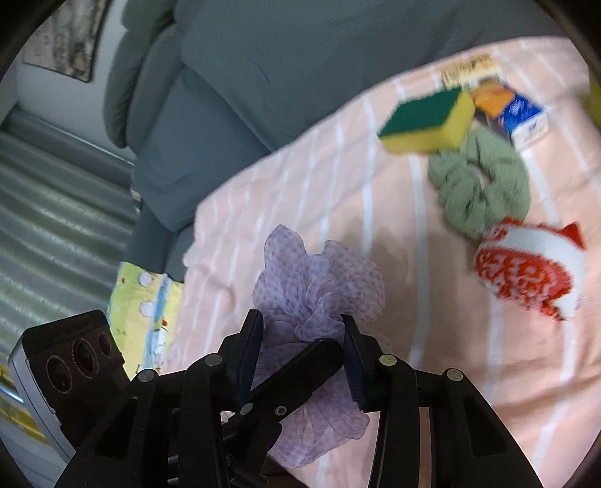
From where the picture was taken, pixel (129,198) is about 1129 mm away.
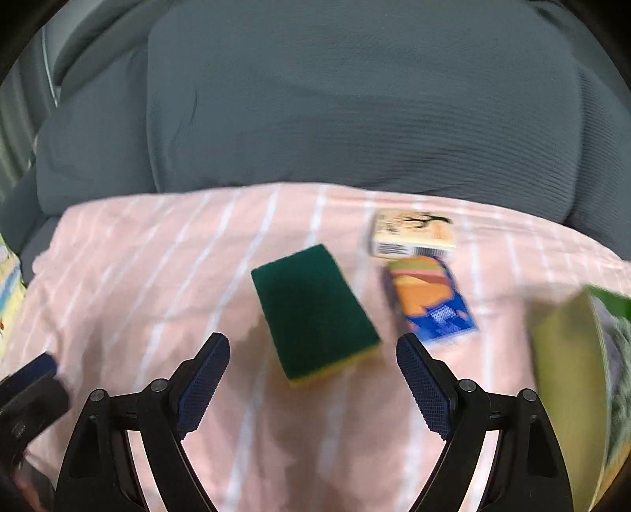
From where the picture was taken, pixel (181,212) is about 277 mm away.
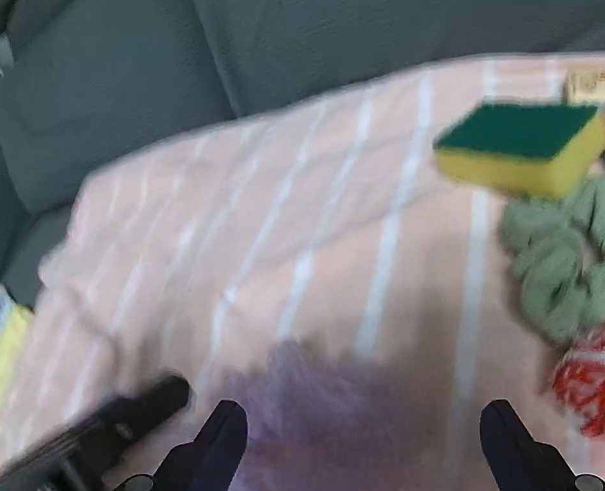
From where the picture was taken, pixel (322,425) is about 160 mm away.
